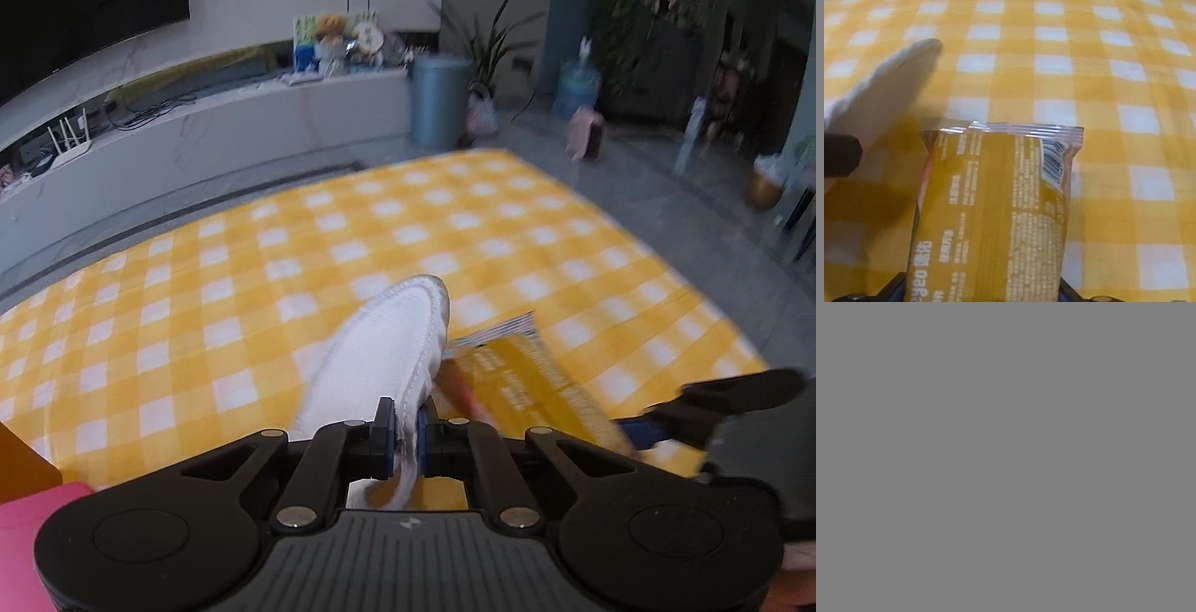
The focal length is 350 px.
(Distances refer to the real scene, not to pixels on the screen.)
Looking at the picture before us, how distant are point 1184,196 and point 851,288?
0.20m

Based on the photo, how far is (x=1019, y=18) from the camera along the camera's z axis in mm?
335

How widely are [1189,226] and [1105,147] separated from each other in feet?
0.24

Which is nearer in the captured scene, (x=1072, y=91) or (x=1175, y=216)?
(x=1175, y=216)

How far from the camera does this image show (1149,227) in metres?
0.19

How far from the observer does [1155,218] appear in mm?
193

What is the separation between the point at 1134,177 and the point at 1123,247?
0.05m

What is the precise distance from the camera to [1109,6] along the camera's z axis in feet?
1.18

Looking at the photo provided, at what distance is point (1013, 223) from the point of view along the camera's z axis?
0.12 metres

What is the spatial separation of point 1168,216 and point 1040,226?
0.11m

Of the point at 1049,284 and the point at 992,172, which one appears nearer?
the point at 1049,284

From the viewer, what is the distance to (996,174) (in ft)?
0.45

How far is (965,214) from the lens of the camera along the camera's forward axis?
12.6cm

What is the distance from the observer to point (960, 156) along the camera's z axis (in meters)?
0.14

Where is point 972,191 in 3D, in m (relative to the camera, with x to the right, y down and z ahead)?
(-0.014, 0.015, 0.132)

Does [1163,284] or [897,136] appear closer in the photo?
[1163,284]

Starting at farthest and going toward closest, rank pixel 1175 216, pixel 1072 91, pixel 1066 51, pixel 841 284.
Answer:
pixel 1066 51, pixel 1072 91, pixel 1175 216, pixel 841 284

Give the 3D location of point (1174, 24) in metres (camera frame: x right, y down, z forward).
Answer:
(0.180, -0.142, 0.342)

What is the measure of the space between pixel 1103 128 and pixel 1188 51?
157 mm

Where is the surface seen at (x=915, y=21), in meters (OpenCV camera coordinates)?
(-0.095, -0.137, 0.341)

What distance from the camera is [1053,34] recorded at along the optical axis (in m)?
0.32

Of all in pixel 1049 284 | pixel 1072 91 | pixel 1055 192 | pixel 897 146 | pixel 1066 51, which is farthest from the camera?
pixel 1066 51

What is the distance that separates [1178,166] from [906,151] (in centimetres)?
18.1
